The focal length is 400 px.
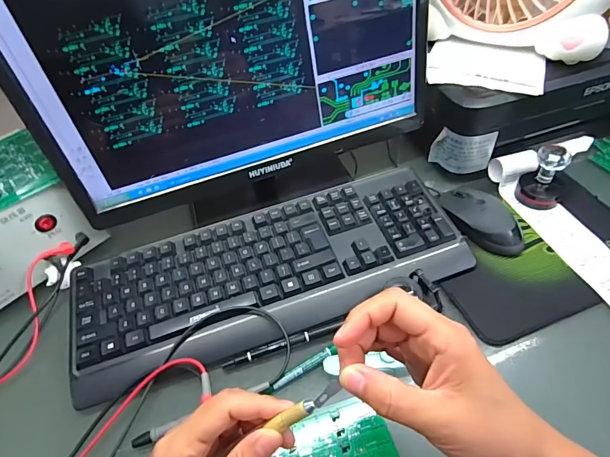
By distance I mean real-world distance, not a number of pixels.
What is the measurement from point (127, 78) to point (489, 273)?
1.455ft

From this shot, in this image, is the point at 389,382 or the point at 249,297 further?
the point at 249,297

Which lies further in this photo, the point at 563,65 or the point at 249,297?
the point at 563,65

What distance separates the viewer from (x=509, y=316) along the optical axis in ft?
1.38

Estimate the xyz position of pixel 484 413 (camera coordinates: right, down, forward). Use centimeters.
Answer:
(9.5, 9.8, 21.1)

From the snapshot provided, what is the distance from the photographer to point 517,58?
20.56 inches

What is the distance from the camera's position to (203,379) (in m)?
0.37

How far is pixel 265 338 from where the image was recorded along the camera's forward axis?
0.41 m

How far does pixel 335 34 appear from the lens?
0.43 metres

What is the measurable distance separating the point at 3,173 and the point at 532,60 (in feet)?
2.19

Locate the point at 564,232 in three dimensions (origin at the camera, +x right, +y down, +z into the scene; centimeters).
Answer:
(31.6, 0.5, 48.2)

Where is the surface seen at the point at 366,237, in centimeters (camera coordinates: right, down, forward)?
(7.3, 1.1, 46.7)

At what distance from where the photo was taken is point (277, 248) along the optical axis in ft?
1.51

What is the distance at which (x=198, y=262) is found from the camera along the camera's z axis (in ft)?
1.50

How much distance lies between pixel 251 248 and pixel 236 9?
0.820 ft

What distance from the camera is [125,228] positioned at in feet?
1.85

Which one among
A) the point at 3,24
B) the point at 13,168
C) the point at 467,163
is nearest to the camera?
the point at 3,24

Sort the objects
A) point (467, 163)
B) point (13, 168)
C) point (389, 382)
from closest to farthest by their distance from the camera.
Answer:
point (389, 382) < point (13, 168) < point (467, 163)

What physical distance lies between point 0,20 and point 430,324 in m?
0.42

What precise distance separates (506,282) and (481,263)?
34 mm

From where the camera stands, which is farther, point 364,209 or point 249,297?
point 364,209

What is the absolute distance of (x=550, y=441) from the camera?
0.723ft

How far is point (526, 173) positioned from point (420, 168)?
141 mm
